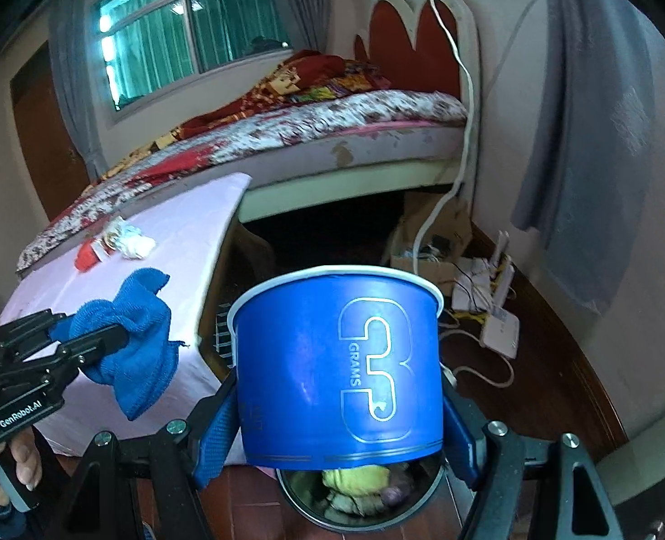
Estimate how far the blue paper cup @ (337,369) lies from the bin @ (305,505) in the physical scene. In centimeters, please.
They're about 33.9 cm apart.
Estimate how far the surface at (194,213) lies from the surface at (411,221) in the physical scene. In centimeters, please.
They're about 72.8 cm apart.
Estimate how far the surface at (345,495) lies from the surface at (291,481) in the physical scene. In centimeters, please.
They're about 15.3 cm apart.
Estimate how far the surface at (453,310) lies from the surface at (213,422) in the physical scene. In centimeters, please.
They're about 78.6 cm apart.
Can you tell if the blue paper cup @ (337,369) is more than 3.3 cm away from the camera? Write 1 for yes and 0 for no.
1
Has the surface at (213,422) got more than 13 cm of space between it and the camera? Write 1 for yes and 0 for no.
0
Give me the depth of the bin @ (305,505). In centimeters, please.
It's roughly 26.2 cm from the lens.
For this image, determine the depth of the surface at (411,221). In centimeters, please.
Approximately 97.3 cm.
